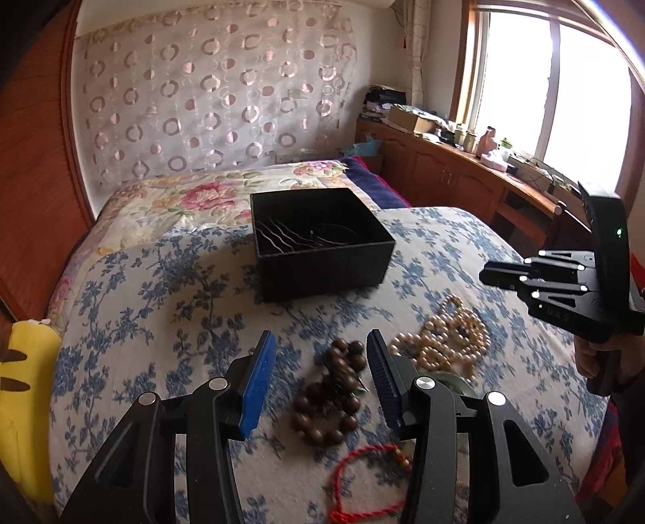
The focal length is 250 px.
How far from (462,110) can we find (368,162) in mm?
942

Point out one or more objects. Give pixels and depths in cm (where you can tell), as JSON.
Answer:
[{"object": "blue-flowered spread", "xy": [161, 306], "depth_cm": 21.6}, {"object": "red cord bracelet", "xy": [363, 480]}, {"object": "open black box", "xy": [323, 246]}, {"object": "dark wooden bead bracelet", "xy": [331, 395]}, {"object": "yellow plush toy", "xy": [28, 387]}]

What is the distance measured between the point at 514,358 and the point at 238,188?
3.902ft

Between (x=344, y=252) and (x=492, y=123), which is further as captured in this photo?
(x=492, y=123)

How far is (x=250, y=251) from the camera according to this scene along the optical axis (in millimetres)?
290

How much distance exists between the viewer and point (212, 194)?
3.388ft

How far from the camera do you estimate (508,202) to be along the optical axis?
1.013 metres

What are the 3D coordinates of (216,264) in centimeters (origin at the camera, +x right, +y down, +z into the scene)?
(-12.2, -1.1, 26.9)

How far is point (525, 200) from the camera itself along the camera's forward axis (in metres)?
0.962

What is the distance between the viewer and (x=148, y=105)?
1.192m

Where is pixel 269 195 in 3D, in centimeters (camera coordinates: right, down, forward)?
(-6.4, -9.6, 28.7)

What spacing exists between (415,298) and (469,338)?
74 millimetres

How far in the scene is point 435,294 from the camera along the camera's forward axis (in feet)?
0.855

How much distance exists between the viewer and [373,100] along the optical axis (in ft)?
5.807

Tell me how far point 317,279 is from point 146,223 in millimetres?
947

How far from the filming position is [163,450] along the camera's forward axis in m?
0.049

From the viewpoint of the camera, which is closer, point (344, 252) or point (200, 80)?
point (344, 252)

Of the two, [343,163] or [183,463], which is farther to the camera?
[343,163]
